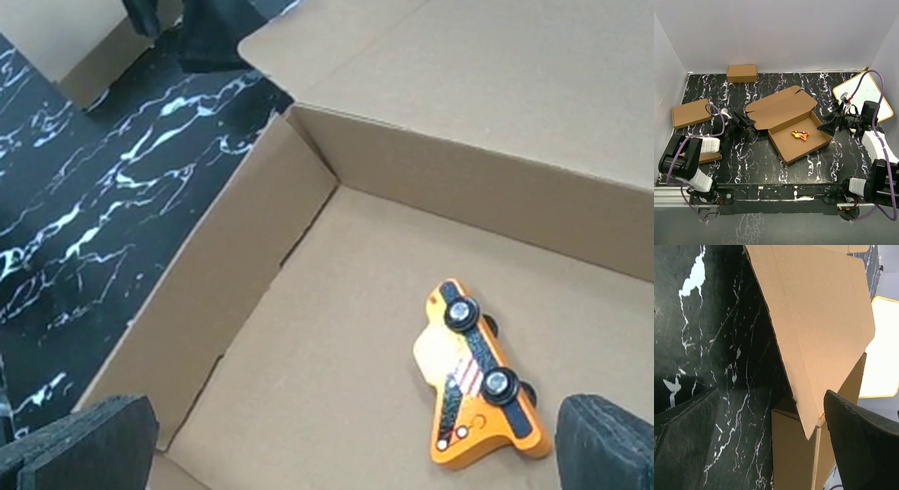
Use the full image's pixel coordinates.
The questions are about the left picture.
<question>What's the range from the camera to the toy at <476, 397>?
A) 19 inches
B) 11 inches</question>
<answer>B</answer>
<question>What's the range from the camera to the tray floor at <314, 378>?
A) 14 inches
B) 21 inches
C) 10 inches</question>
<answer>A</answer>
<question>What's the range from the camera to the surface at <109, 321>?
A) 28 inches
B) 18 inches</question>
<answer>B</answer>
<question>What's the range from the camera to the surface at <192, 470>?
A) 10 inches
B) 14 inches
C) 21 inches
D) 7 inches</question>
<answer>B</answer>
<question>What's the range from the camera to the surface at <118, 358>?
A) 30 inches
B) 14 inches</question>
<answer>B</answer>
<question>What's the range from the camera to the surface at <111, 450>?
A) 2 inches
B) 5 inches
C) 3 inches</question>
<answer>B</answer>
